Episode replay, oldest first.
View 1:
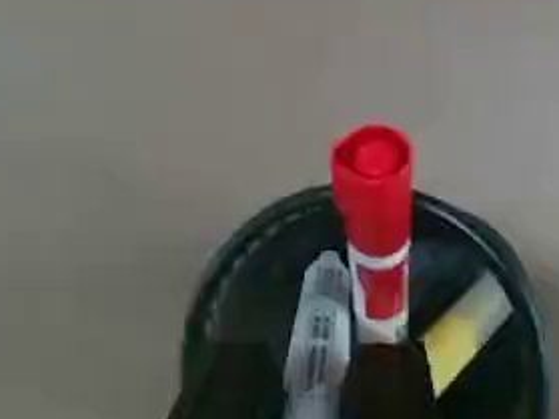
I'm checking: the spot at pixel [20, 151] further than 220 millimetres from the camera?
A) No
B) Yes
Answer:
B
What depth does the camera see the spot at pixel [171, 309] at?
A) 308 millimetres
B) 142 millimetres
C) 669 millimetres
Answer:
A
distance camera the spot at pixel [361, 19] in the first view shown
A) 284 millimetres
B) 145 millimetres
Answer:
A
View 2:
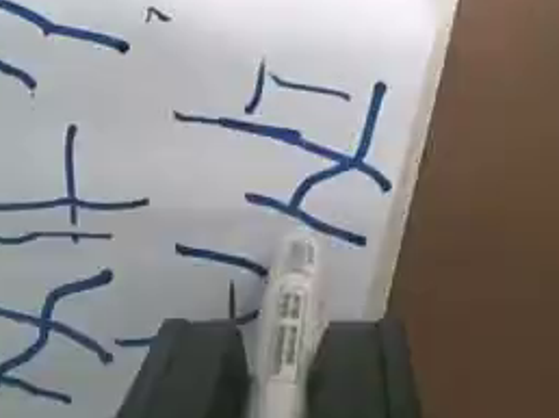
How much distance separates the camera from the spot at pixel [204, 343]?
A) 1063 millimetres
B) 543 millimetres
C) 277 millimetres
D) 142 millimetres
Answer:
D
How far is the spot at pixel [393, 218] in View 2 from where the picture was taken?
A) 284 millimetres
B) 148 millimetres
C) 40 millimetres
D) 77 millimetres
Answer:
A
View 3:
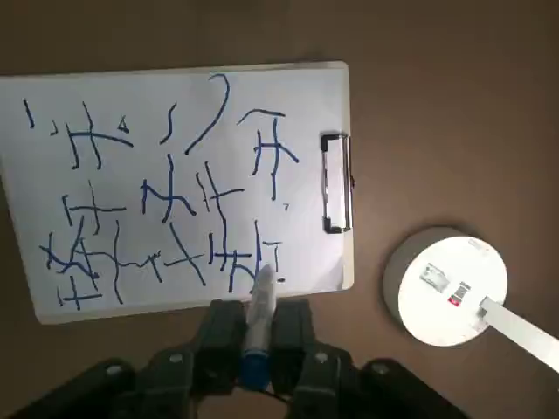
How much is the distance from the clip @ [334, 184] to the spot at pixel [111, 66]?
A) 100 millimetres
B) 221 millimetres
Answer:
B
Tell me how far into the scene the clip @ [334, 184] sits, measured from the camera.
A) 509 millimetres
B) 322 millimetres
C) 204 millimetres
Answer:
B
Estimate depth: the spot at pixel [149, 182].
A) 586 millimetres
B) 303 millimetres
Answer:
B
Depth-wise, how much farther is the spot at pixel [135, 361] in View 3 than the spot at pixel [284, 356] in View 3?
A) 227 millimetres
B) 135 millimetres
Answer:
A
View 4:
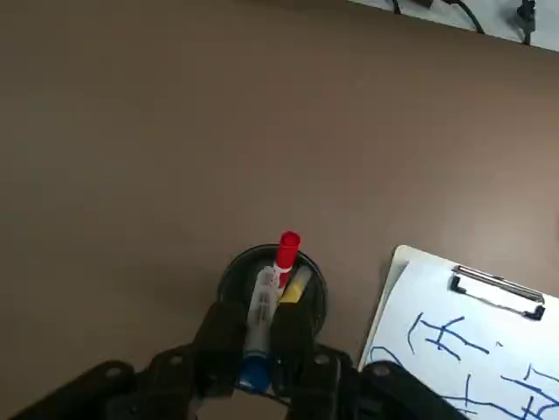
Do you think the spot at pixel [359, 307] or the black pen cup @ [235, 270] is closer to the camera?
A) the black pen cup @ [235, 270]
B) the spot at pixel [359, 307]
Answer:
A
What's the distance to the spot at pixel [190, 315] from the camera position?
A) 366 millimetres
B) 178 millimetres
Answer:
A
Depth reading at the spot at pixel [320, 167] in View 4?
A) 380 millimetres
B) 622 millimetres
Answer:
A
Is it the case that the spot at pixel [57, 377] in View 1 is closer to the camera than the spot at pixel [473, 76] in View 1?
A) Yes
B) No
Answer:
B
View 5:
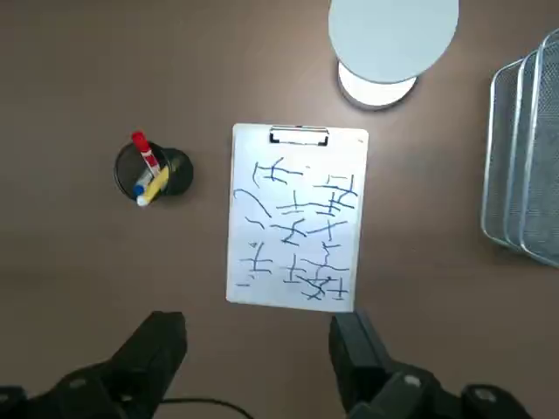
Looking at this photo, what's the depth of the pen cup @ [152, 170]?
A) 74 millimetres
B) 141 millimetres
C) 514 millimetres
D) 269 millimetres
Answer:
C
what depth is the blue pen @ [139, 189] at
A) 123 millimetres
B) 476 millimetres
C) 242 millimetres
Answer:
B
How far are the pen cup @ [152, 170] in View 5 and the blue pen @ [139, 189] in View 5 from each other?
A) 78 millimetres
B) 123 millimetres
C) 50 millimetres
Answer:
C
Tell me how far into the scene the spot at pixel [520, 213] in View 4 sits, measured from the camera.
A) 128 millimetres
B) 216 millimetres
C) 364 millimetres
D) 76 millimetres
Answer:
C
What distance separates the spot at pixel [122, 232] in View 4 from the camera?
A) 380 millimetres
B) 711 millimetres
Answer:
A
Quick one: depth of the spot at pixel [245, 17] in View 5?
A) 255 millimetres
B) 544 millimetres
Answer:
B
